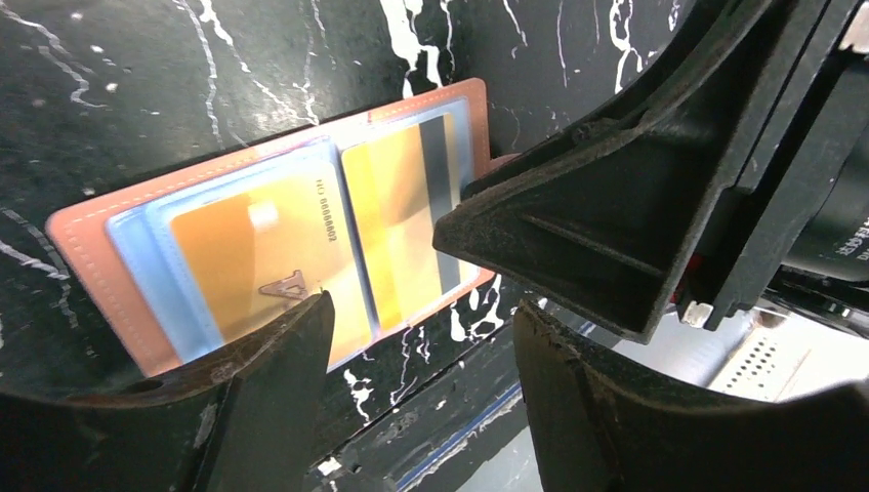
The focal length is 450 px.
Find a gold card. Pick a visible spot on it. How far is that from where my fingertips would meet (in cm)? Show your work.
Where the fingertips would meet: at (419, 303), depth ≈ 14.9 cm
Gold card: at (263, 241), depth ≈ 14.7 cm
Forward = object depth − fingertip depth = 14.7 − 14.9 = -0.2 cm
Right of the fingertips ≈ -5.2 cm
Down from the fingertips ≈ -2.1 cm
Total distance = √(forward² + right² + down²) = √((-0.2)² + (-5.2)² + (-2.1)²) = 5.6 cm
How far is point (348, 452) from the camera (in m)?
0.236
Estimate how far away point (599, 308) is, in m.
0.142
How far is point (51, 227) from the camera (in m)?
0.116
